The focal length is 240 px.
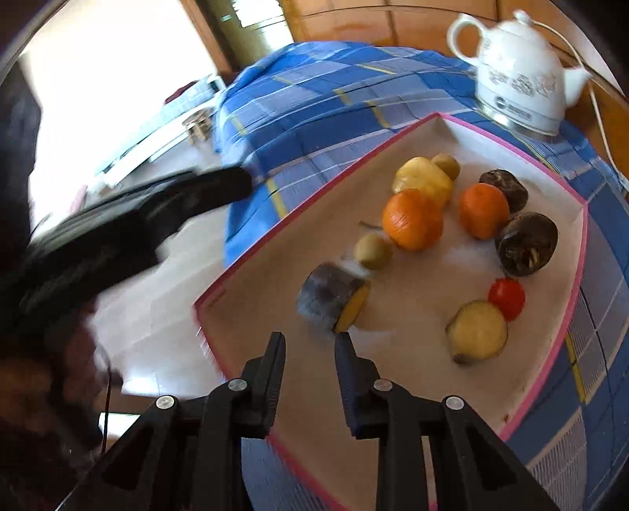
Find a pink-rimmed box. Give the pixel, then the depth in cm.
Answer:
(275, 232), 16.2 cm

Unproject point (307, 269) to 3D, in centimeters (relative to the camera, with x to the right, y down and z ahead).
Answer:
(-0.2, -0.4, 17.1)

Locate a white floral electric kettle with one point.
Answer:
[519, 75]

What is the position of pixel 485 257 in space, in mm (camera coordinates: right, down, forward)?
(124, -12, 137)

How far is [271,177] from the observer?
237mm

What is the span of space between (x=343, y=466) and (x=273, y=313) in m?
0.111

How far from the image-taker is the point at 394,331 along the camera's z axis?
0.136 meters

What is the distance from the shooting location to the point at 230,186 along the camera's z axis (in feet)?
0.329

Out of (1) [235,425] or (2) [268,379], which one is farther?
(2) [268,379]

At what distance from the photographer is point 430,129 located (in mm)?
196

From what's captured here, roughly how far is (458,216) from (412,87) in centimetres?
27.7

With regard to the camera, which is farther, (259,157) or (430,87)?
(430,87)

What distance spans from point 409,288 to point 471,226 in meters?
0.063

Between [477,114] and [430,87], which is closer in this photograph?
[477,114]

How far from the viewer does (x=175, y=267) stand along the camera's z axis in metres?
1.003

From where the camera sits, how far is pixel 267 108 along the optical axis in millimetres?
349

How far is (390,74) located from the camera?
0.936 feet

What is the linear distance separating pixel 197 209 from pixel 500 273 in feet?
0.607

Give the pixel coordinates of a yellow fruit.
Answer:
(422, 178)

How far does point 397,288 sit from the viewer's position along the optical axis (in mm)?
147
